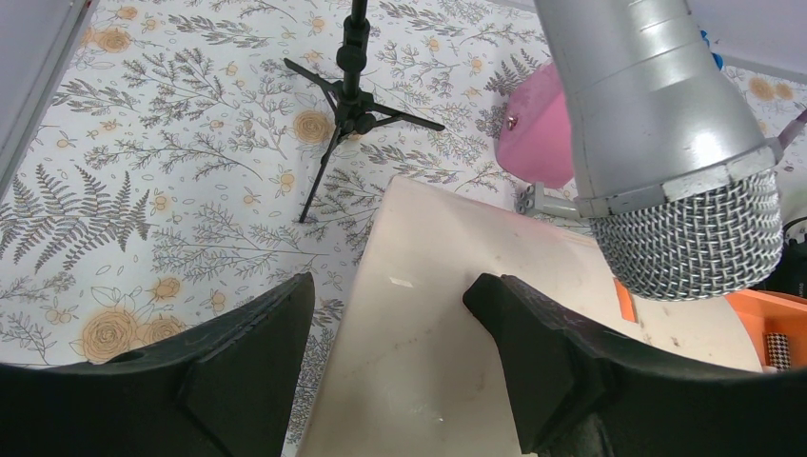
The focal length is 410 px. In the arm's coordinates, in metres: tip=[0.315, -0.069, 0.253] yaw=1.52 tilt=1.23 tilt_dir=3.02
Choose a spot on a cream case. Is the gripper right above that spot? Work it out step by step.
Cream case: at (457, 314)
Where the gripper would land: (399, 284)
Offset right in the picture ≈ 0.021 m
Offset up in the picture ≈ -0.011 m
Picture right, in the arm's axes = (cos(yaw), sin(yaw)) = (cos(1.52), sin(1.52)) = (0.051, 0.999)
Picture up, in the arm's axes = (-sin(yaw), cos(yaw)) = (-0.999, 0.051)
Move = offset right * picture right + offset up * picture up = 0.021 * (0.051, 0.999) + (-0.011) * (-0.999, 0.051) = (0.012, 0.020) m
Target = tip + move = (0.315, -0.069) + (0.012, 0.020) = (0.327, -0.049) m
Distance to move = sqrt(0.012^2 + 0.020^2) = 0.023 m
Lined up (within 0.02 m)? 0.023 >= 0.02, so no
